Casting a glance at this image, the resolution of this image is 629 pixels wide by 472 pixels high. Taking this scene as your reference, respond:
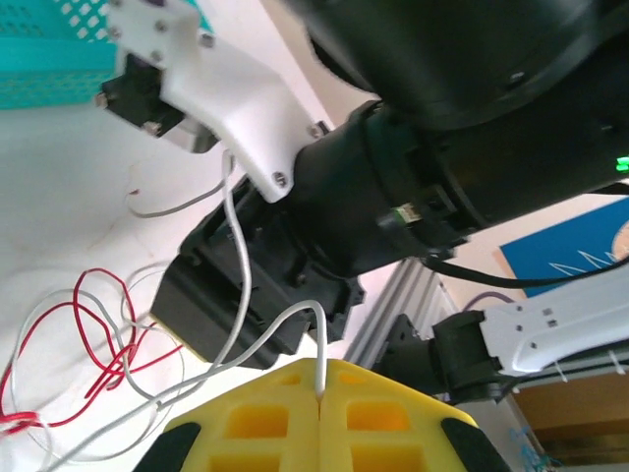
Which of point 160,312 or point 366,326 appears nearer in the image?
point 160,312

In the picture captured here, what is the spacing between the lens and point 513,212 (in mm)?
113

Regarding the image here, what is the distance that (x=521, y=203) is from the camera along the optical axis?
0.109m

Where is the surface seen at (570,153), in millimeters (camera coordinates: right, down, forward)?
(64, -20, 96)

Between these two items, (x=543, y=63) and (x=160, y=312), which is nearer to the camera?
(x=543, y=63)

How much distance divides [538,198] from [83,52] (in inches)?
8.30

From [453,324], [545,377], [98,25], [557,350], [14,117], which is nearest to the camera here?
[14,117]

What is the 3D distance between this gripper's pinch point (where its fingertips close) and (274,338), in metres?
0.063

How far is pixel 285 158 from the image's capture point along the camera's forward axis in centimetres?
14.5

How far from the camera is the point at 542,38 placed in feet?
0.211

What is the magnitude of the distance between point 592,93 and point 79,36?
1.149 feet

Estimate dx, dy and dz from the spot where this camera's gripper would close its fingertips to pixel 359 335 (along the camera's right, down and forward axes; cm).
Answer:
(5.1, 8.5, 36.8)

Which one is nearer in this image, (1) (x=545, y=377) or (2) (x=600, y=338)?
(2) (x=600, y=338)

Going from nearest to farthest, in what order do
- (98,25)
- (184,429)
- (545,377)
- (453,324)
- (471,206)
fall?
(184,429) → (471,206) → (98,25) → (453,324) → (545,377)

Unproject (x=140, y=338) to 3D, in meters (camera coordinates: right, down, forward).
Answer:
(-0.118, 0.070, 0.259)

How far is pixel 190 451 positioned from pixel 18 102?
0.277 metres

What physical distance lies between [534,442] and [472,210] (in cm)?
88.4

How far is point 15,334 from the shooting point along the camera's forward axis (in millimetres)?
209

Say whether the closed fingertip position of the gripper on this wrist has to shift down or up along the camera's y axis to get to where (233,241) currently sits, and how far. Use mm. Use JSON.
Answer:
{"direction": "up", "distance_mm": 33}

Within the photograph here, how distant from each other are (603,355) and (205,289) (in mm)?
686

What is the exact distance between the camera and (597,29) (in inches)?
2.75

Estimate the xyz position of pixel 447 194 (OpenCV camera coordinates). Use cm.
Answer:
(3.9, -1.2, 11.4)

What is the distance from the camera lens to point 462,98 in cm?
7.3

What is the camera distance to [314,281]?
0.146 m

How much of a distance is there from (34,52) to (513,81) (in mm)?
196

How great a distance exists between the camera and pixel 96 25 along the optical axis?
295mm

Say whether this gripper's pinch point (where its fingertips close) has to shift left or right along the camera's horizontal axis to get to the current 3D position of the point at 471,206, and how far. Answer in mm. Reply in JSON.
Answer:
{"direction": "right", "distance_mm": 44}
